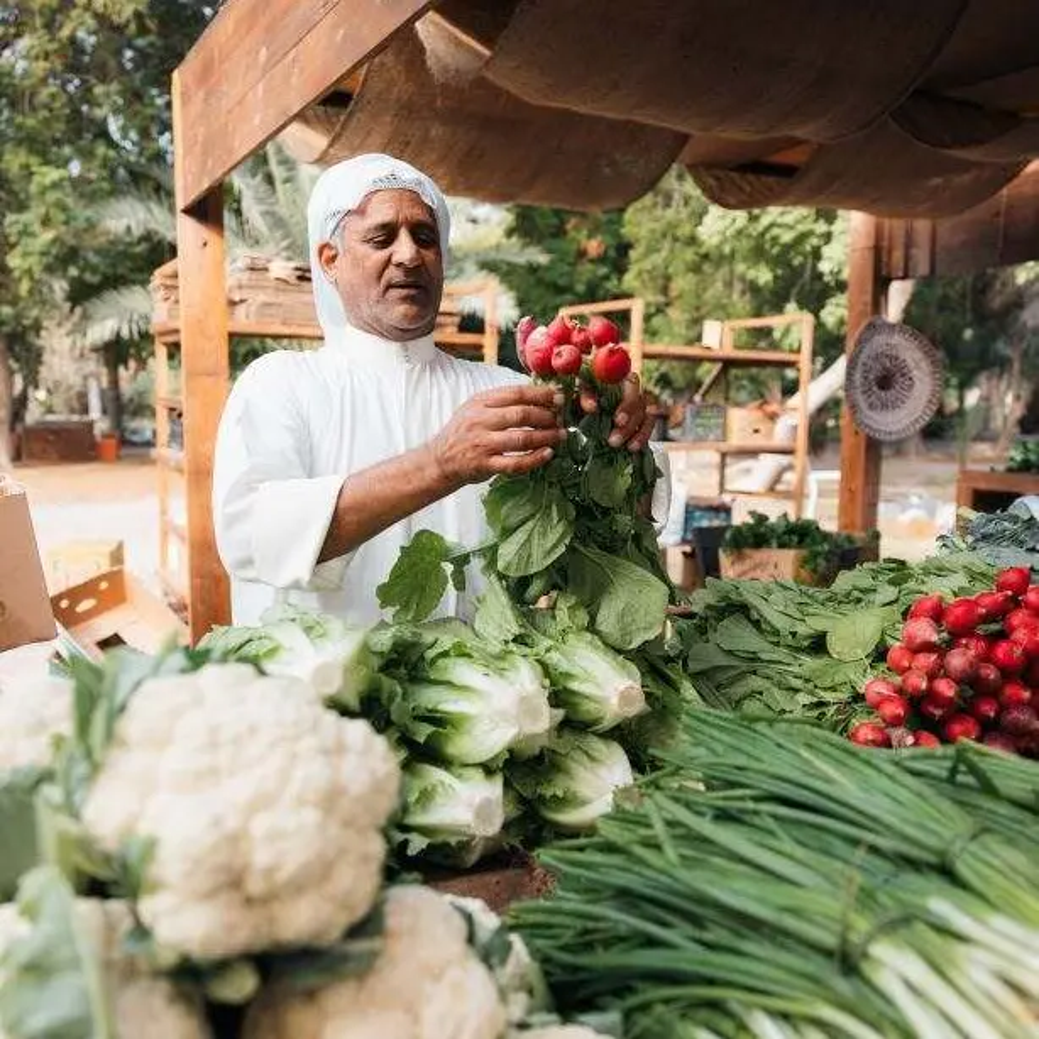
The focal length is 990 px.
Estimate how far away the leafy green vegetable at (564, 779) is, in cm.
183.5
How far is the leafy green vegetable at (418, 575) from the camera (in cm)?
205.1
